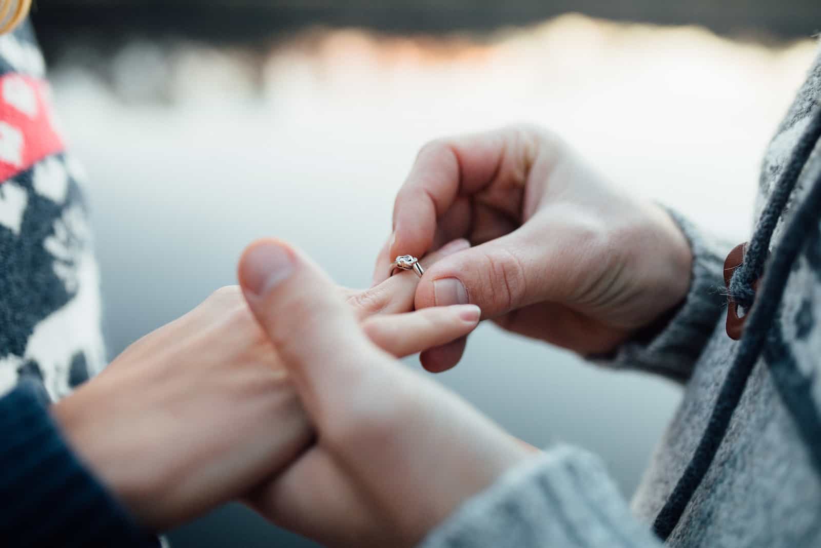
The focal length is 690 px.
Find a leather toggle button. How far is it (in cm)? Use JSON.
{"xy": [731, 304], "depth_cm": 26.8}
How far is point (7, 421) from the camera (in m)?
0.201
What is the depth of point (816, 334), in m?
0.197
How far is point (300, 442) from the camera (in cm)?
23.5
